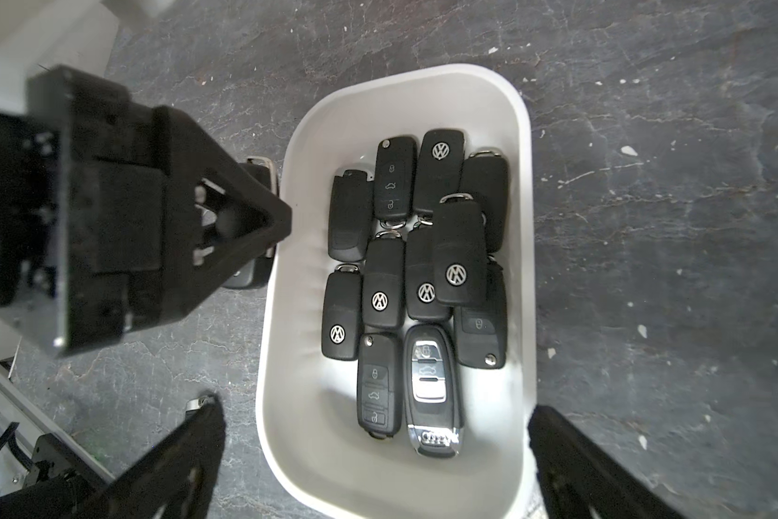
how long the black VW car key at [442, 141] is in centimetres? Number only. Answer: 6.0
What width must the gripper clear to close on the black VW car key at [442, 141] in centimetres? Number only. Answer: 3.2
